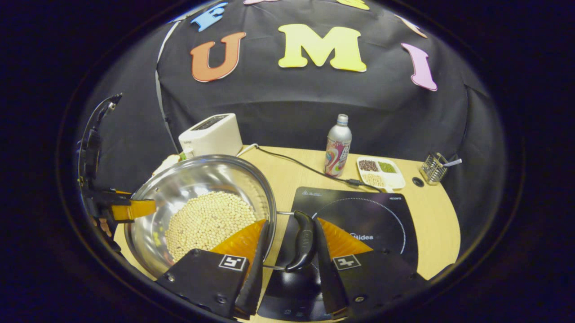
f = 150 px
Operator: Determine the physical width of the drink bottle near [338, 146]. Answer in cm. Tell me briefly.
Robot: roughly 6.4 cm
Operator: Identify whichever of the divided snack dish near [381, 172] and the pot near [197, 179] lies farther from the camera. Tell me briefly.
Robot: It would be the divided snack dish.
